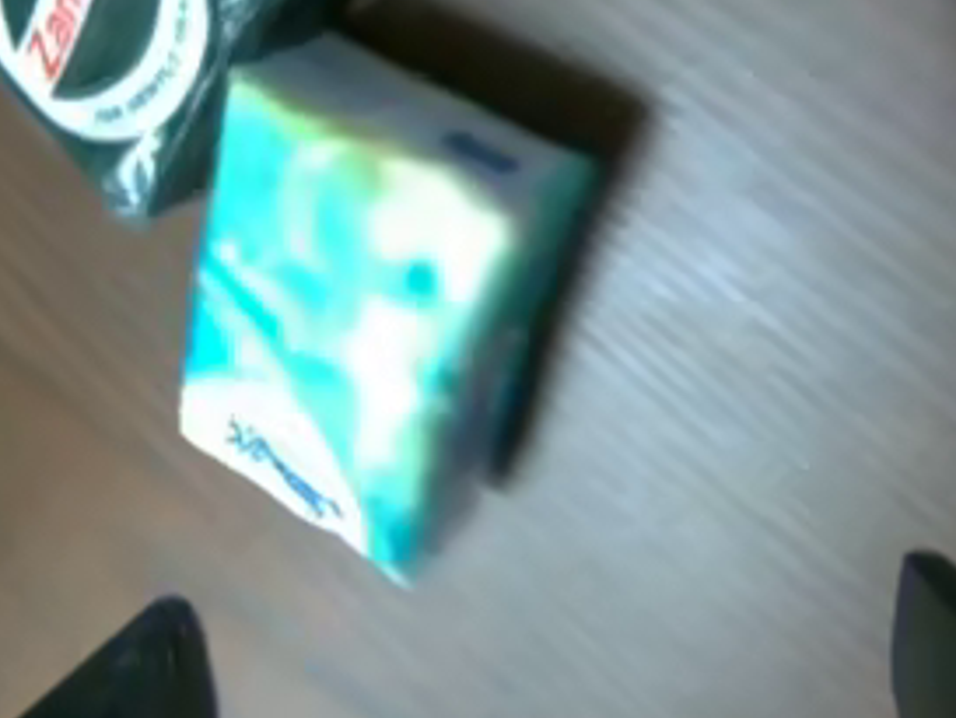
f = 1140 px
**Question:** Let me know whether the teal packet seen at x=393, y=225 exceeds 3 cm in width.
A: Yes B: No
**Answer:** A: Yes

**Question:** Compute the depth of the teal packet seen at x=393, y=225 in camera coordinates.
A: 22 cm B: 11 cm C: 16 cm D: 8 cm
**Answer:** C: 16 cm

